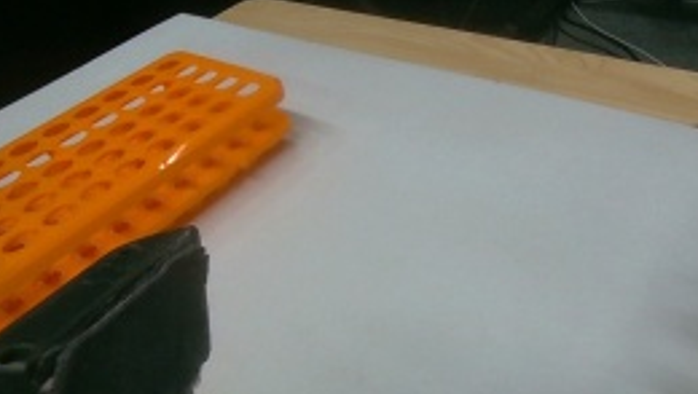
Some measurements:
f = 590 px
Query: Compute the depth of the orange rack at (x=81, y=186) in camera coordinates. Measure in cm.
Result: 34.4 centimetres
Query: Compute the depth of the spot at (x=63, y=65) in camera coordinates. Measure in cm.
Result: 116.0 centimetres
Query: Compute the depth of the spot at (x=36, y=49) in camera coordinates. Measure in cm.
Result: 111.1 centimetres
